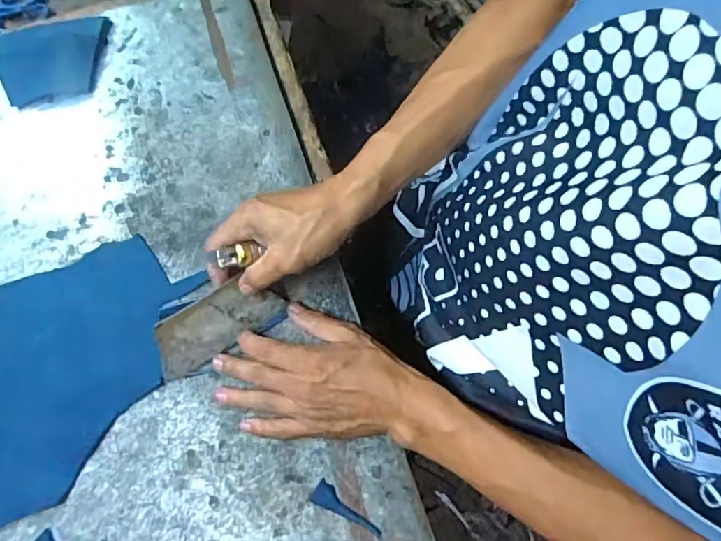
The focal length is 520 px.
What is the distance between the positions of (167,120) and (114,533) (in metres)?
0.374

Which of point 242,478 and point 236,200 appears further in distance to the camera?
point 236,200

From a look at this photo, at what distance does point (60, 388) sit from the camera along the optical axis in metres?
0.466

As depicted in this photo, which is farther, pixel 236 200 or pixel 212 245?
pixel 236 200

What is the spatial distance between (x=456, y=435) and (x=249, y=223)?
0.728 feet

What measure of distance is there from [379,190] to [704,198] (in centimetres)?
22.9

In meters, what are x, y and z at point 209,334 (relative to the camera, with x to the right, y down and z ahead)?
(-0.128, 0.052, 0.452)

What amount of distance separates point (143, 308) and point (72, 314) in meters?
0.063

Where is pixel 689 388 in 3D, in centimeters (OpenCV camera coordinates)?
(14.5, 5.1, 23.4)

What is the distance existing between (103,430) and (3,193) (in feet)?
0.839

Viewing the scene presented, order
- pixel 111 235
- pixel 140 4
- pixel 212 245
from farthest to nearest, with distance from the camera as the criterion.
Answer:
pixel 140 4 > pixel 111 235 > pixel 212 245

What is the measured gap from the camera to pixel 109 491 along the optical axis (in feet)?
1.475

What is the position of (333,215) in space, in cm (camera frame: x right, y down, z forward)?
(-2.0, -4.3, 39.0)

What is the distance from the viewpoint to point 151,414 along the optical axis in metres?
0.465

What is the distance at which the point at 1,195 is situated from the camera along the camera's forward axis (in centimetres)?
51.3

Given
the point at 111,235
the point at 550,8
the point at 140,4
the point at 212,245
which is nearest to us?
the point at 550,8

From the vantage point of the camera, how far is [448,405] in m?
0.408

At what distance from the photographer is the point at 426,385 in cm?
41.9

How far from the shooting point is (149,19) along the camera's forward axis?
55.1 cm

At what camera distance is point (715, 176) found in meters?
0.187

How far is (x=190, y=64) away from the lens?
0.538 m

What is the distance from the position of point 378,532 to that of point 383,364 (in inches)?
5.25

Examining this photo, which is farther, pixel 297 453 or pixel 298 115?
pixel 298 115
